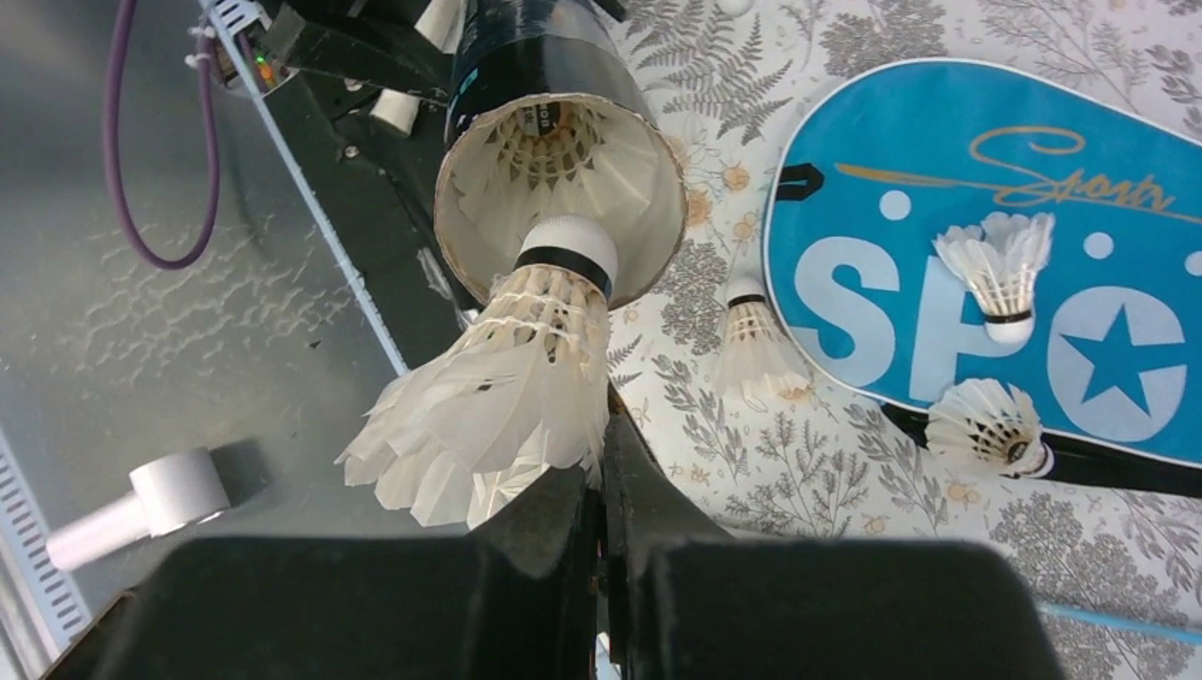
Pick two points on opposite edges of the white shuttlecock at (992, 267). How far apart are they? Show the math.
Real size ≈ 8.7 cm
Opposite edges: (991, 337), (994, 212)
Apparent size = √((994 - 991)² + (337 - 212)²) = 125 px
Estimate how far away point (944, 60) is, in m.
0.415
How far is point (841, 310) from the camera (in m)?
0.425
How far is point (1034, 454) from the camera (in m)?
0.383
